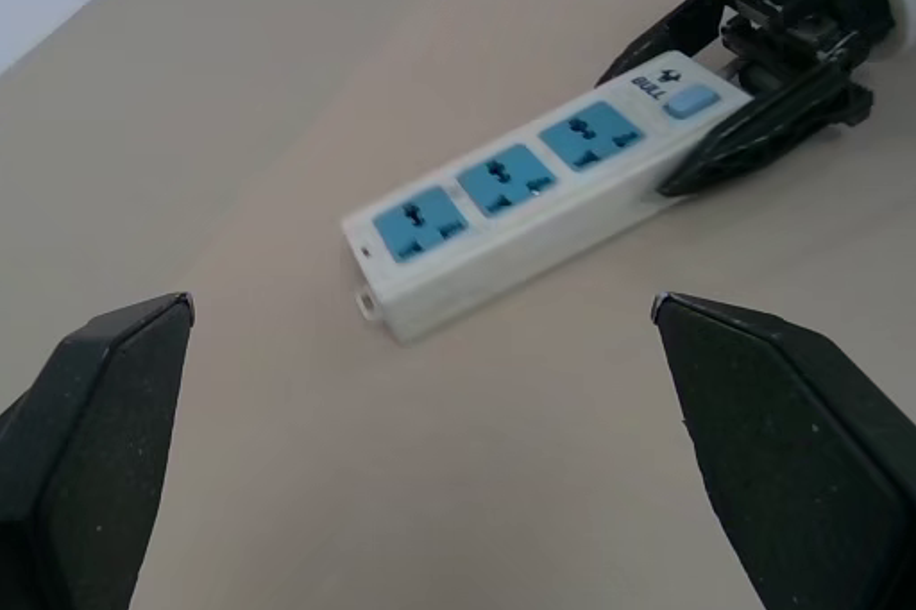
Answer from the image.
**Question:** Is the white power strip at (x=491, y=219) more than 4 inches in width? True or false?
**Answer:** False

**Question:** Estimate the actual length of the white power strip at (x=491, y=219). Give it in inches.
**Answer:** About 6.6 inches, I think.

